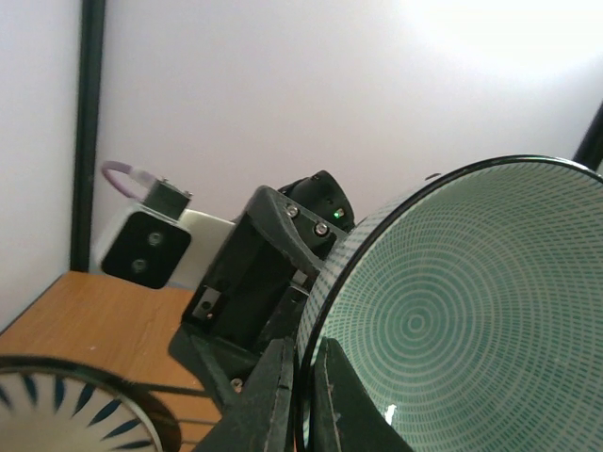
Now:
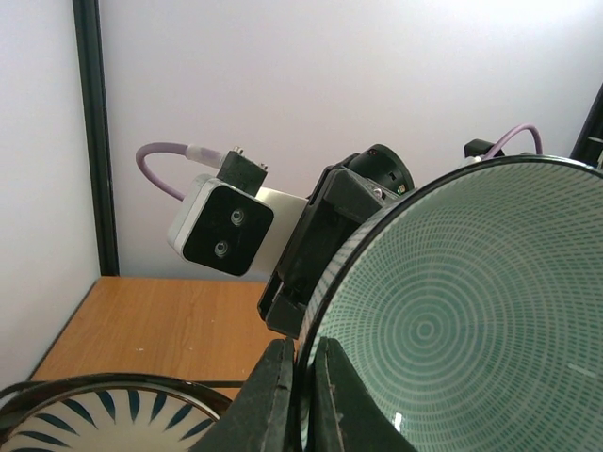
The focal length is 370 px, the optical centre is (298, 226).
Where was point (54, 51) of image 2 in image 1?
[54, 44]
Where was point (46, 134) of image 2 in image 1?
[32, 121]
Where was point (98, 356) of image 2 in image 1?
[47, 349]
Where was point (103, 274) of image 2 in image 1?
[71, 269]
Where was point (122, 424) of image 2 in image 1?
[43, 412]
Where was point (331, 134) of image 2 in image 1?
[316, 159]
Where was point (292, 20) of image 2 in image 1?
[290, 47]
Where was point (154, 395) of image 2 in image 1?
[82, 385]
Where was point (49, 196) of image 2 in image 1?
[25, 181]
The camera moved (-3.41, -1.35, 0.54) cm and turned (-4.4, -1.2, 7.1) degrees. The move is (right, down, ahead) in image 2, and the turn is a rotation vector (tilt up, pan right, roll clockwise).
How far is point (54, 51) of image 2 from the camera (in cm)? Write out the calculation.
Same point in image 1: (54, 44)
Lens distortion: small
Corrected for the turn = (54, 44) rotated by (4.4, 1.2, -7.1) degrees = (33, 43)
Disparity in x = 33 - 54 = -21 px
Pixels from centre = 33 - 298 = -265 px
Depth = (focal length * move right - pixels from centre * move ahead) / disparity = (370 * (-3.41) - (-265) * 0.54) / (-21) = (-1261.7 - (-143.1)) / (-21) = -1118.6 / (-21) = 53.3 cm
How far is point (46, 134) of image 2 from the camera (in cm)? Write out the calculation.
Same point in image 1: (32, 121)
Lens distortion: small
Corrected for the turn = (32, 121) rotated by (4.4, 1.2, -7.1) degrees = (25, 125)
Disparity in x = 25 - 46 = -21 px
Pixels from centre = 25 - 298 = -273 px
Depth = (focal length * move right - pixels from centre * move ahead) / disparity = (370 * (-3.41) - (-273) * 0.54) / (-21) = (-1261.7 - (-147.42)) / (-21) = -1114.28 / (-21) = 53.1 cm
